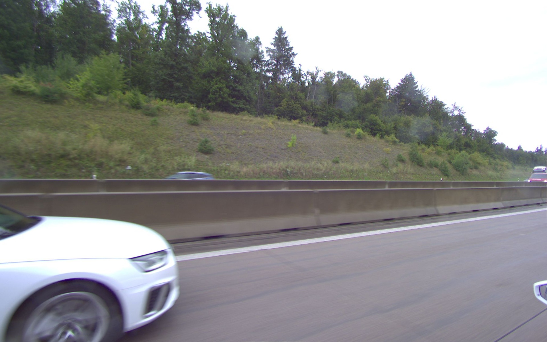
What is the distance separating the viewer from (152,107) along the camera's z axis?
3619cm

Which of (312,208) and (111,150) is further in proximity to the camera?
(111,150)

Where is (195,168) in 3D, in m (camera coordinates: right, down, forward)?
(-8.48, -0.45, 29.79)

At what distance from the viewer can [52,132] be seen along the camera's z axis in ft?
87.8

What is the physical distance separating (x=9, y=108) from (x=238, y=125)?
82.6ft

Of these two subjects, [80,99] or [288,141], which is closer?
[80,99]

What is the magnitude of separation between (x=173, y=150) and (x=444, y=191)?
26.5 meters

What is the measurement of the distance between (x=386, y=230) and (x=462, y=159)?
7003 centimetres

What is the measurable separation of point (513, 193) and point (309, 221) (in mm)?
14294

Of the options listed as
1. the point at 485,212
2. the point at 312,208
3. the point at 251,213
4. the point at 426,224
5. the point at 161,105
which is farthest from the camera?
the point at 161,105

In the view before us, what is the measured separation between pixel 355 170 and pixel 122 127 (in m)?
31.9

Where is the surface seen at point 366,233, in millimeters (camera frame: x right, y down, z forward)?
(2331, 1493, 7180)

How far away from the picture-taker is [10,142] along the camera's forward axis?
22.7m

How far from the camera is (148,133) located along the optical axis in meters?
31.9

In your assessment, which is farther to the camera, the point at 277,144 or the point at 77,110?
the point at 277,144

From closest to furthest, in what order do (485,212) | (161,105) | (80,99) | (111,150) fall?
(485,212) < (111,150) < (80,99) < (161,105)

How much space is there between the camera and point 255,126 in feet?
142

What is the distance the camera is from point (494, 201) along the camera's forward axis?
13.9m

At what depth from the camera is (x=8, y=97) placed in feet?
95.7

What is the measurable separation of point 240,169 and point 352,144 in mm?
27546

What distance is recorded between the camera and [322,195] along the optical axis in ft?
26.6

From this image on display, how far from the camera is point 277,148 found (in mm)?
39895

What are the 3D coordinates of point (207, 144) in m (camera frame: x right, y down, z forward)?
(-7.98, -3.14, 32.68)
